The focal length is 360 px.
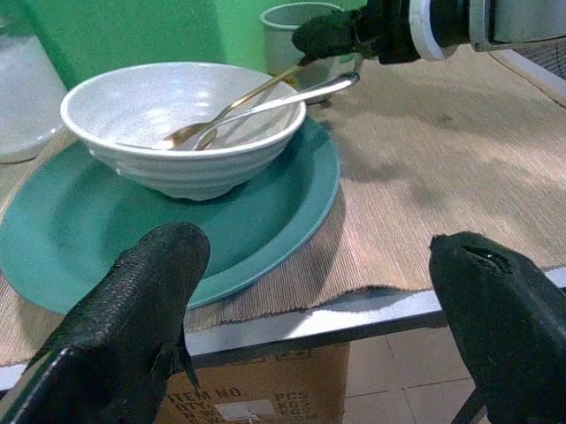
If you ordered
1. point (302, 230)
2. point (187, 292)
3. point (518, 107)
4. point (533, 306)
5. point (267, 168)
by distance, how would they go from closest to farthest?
point (533, 306), point (187, 292), point (302, 230), point (267, 168), point (518, 107)

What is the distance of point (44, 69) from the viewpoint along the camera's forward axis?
0.35 metres

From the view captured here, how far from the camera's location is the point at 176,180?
211 mm

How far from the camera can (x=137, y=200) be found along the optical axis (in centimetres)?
26.3

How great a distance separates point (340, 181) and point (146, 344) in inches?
8.97

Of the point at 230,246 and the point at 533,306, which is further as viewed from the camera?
the point at 230,246

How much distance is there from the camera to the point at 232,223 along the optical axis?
0.24 meters

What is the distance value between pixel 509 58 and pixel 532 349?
0.45m

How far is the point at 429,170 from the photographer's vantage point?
0.28 metres

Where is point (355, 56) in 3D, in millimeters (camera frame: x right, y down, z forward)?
(57, -127, 294)

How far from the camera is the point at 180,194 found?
0.23 m

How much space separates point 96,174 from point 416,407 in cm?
82.4

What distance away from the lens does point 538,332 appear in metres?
0.06

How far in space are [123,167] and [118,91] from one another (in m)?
0.10

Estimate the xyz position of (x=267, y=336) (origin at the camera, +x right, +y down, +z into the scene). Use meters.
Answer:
(-0.010, 0.068, 0.195)

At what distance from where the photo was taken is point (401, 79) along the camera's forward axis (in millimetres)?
395

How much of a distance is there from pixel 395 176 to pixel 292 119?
0.309 feet

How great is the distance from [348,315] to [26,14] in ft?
1.35

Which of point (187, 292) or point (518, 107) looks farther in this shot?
point (518, 107)

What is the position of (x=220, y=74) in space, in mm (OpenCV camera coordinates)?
(-52, -109, 287)

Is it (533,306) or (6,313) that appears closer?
(533,306)

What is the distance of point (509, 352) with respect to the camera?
0.07m

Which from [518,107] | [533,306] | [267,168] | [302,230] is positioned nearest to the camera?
[533,306]
